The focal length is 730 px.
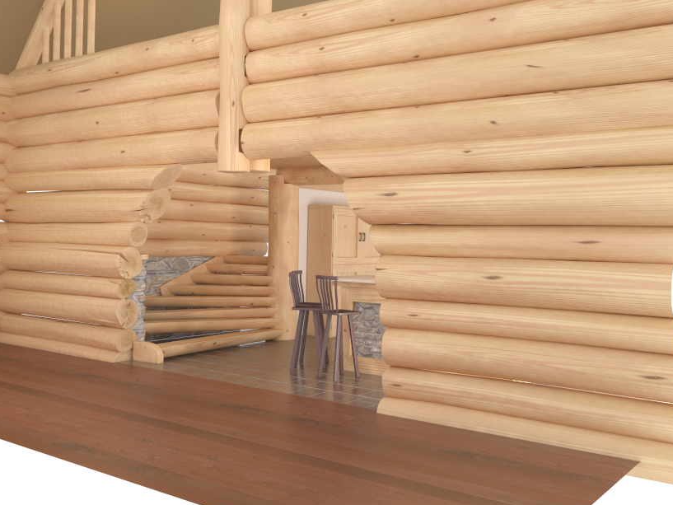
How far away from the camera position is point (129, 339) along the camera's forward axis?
10510mm

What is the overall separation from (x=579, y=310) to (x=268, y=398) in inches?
139

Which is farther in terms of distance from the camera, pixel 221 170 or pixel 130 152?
pixel 130 152

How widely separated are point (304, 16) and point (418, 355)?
13.3 feet

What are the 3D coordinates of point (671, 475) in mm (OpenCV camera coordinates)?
(2701, 1798, 5870)

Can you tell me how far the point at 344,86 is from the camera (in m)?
7.93

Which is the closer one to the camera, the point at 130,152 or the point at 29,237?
the point at 130,152

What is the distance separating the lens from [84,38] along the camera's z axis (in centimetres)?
1255

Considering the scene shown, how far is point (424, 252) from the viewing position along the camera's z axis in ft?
24.5

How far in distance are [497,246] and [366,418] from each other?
2144 mm

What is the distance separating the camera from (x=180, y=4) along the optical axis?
13287mm

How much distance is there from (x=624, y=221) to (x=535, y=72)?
1.58 meters

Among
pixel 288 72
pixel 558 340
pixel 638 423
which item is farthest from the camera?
pixel 288 72

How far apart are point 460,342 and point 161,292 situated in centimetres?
690

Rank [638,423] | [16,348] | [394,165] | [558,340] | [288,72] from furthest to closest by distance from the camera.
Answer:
[16,348]
[288,72]
[394,165]
[558,340]
[638,423]

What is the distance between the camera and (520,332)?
6.75 m

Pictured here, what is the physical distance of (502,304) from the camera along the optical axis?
22.7 feet

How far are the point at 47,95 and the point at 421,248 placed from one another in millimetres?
7113

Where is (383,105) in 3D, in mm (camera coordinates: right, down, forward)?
(502, -1575, 7760)

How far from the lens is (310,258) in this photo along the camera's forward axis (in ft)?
44.5

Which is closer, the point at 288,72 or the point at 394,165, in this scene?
the point at 394,165

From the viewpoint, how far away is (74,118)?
10933 mm

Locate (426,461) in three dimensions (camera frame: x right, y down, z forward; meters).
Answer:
(0.73, 1.69, 5.92)
